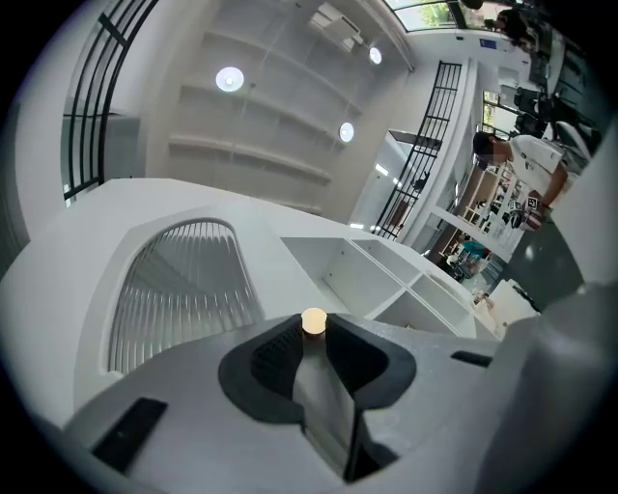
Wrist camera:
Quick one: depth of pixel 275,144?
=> 374 centimetres
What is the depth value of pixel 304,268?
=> 57 centimetres
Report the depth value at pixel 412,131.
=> 348 centimetres
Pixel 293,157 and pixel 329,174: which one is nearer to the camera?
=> pixel 293,157
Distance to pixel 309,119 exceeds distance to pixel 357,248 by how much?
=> 310 centimetres
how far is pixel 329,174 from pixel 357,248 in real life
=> 548 centimetres
